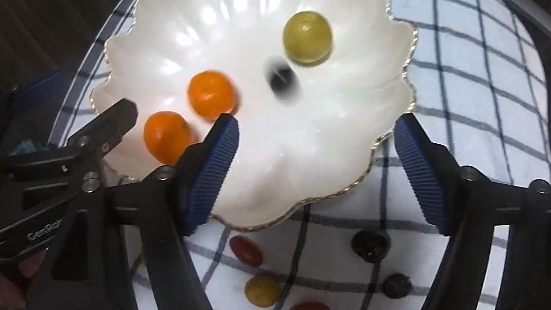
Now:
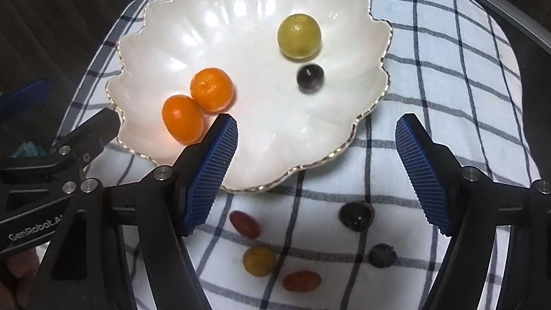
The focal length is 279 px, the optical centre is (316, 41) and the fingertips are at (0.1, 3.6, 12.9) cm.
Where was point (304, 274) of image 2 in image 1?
[311, 305]
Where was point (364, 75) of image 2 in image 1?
[383, 85]
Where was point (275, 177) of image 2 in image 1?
[280, 212]
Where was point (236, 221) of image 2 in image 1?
[236, 248]
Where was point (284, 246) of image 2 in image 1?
[290, 274]
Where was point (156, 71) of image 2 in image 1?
[148, 74]
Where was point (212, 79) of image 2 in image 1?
[212, 82]
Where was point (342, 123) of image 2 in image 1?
[358, 146]
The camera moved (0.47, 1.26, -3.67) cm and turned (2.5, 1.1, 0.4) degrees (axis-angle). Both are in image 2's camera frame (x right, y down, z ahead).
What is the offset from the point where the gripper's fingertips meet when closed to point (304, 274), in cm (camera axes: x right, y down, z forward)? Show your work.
Match in image 1: (311, 305)
Lens distortion: too large to triangulate
Depth by eye ~ 15.3 cm
Right of the camera ~ -0.9 cm
Down from the camera ~ 17.3 cm
Offset = (right, down, depth) - fingertips = (-0.9, 17.3, 15.3) - (0.1, 3.6, 12.9) = (-1.0, 13.7, 2.4) cm
Between the fingers? no
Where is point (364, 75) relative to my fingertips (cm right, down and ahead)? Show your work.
Match in image 1: (383, 85)
Lens distortion: small
Corrected for the turn = (383, 85) rotated by (-2.5, -1.1, -0.4) degrees = (378, 97)
Disparity in y = 97 - 75 = 22 px
Pixels from centre = 97 - 41 = 56 px
Depth = (focal length * move down - pixels from centre * move ahead) / disparity = (279 * 1.26 - 56 * (-3.67)) / 22 = (351.54 - (-205.52)) / 22 = 557.06 / 22 = 25.3 cm
Right of the camera = (x - centre x) * depth / focal length = (364 - 316) * 25.3 / 279 = 4.4 cm
Down from the camera = (y - centre y) * depth / focal length = (75 - 41) * 25.3 / 279 = 3.1 cm
Offset = (right, down, depth) - fingertips = (4.4, 3.1, 25.3) - (0.1, 3.6, 12.9) = (4.3, -0.5, 12.4) cm
Between the fingers? no
